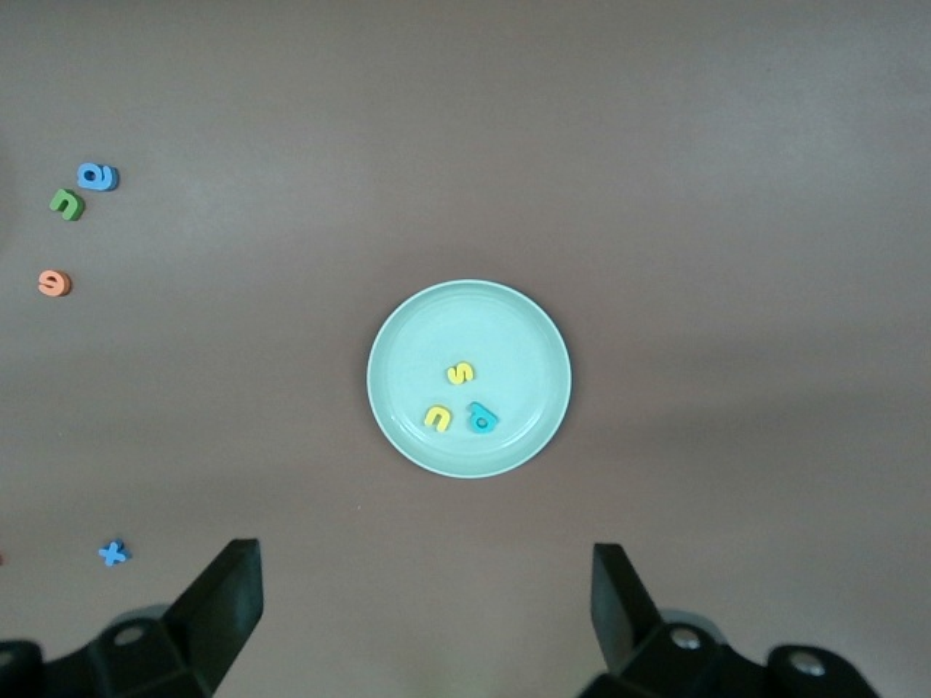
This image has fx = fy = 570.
sensor-to-green plate at pixel (400, 393) distance: 22.3 inches
the green plate at pixel (400, 393) width across: 7.9 inches
